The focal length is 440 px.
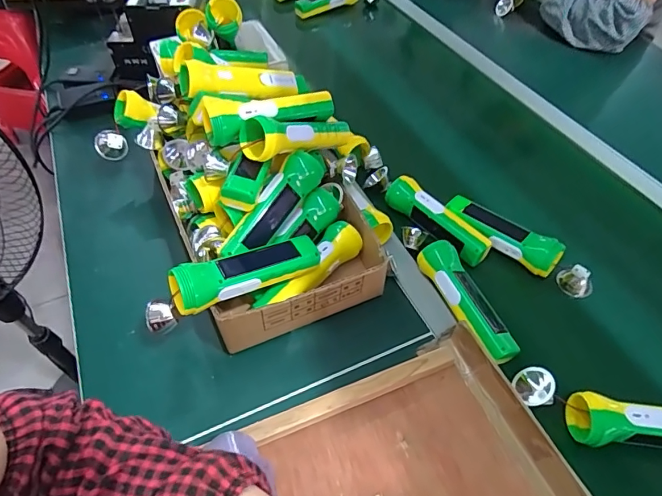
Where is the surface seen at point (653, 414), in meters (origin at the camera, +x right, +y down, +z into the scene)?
(0.323, 0.168, 0.451)

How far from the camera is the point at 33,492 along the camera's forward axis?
11.57 inches

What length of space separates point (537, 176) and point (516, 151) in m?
0.102

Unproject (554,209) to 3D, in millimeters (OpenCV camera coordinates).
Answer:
(692, -121, 1392)

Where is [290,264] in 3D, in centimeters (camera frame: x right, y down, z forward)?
(-4.6, 1.8, 49.3)

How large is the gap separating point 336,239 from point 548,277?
30.2 cm

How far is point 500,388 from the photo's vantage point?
1.539 ft

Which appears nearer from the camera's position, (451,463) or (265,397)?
(451,463)

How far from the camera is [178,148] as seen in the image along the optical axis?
0.606 metres

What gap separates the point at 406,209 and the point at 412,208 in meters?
0.018

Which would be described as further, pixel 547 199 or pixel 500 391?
pixel 547 199

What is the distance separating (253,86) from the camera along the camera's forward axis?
2.058 ft

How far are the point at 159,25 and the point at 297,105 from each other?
433 mm

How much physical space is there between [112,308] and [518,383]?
0.497 meters

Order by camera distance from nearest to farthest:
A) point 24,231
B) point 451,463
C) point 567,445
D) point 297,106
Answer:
point 451,463, point 567,445, point 297,106, point 24,231

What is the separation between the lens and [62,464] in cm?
30.3

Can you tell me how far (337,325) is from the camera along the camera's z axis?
553 millimetres

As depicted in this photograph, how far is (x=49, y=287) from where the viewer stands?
1398mm

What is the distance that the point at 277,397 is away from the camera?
490 mm

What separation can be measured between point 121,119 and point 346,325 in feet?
1.463

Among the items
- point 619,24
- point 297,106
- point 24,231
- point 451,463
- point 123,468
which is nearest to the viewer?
point 123,468

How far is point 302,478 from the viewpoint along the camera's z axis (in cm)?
42.9

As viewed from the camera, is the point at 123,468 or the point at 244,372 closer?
the point at 123,468
